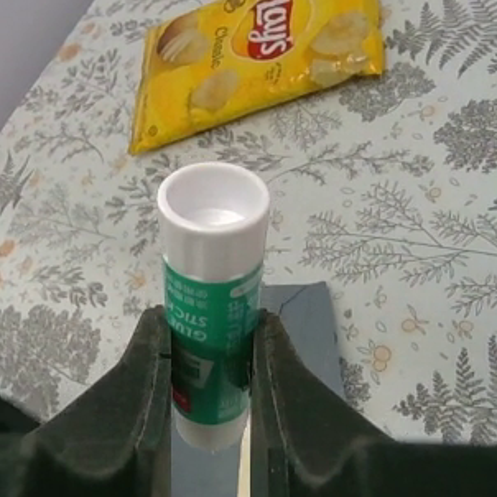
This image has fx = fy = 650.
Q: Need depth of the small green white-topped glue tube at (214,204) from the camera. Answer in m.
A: 0.117 metres
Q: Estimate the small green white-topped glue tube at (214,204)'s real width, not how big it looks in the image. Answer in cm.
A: 1.8 centimetres
